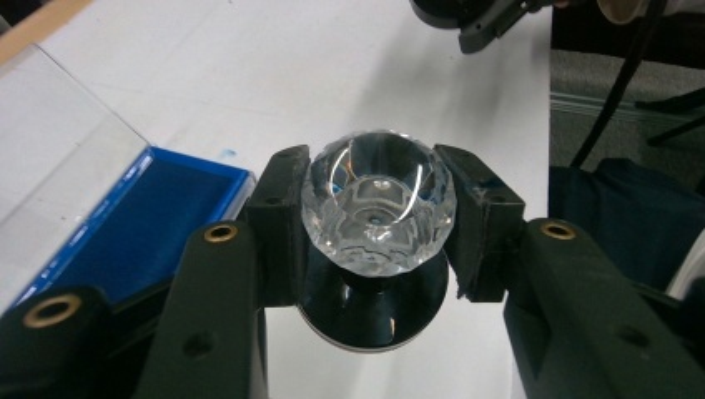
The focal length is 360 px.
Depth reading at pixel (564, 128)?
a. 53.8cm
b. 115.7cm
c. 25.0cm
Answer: b.
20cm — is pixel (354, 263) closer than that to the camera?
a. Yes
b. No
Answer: a.
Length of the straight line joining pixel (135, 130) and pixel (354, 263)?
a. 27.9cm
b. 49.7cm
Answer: a.
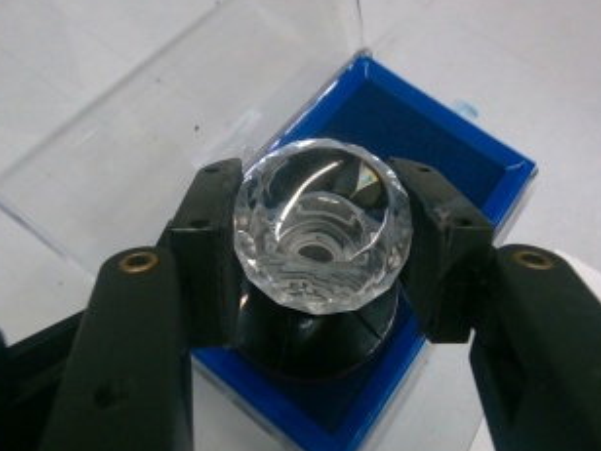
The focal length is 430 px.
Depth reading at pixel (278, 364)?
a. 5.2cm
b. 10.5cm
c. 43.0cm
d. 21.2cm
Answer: b.
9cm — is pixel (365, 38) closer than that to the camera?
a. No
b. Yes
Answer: a.
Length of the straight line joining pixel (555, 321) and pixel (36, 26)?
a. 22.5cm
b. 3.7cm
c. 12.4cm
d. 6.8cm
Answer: a.
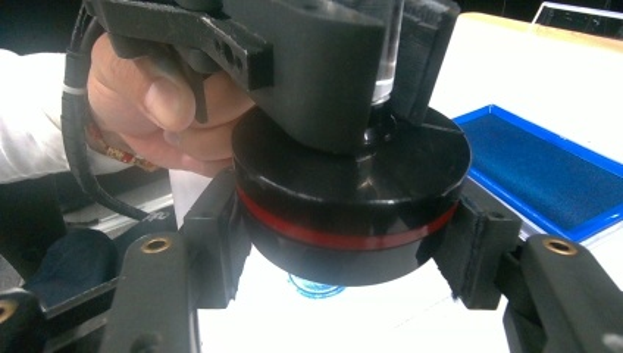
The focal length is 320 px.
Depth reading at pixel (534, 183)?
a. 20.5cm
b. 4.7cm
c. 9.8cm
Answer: a.
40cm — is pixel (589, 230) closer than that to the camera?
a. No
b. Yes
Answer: b.
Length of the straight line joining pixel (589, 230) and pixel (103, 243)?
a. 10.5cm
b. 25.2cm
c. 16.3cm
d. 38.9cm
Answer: d.
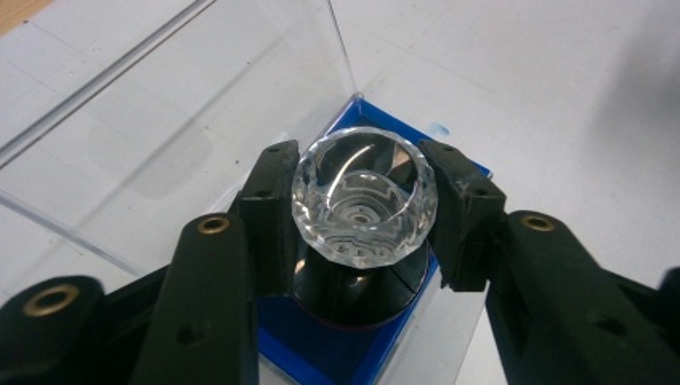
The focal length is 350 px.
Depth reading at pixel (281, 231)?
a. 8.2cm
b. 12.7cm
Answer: a.
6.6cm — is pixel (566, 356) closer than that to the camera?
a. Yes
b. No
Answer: a.
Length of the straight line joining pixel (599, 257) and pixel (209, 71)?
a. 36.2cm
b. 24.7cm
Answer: b.
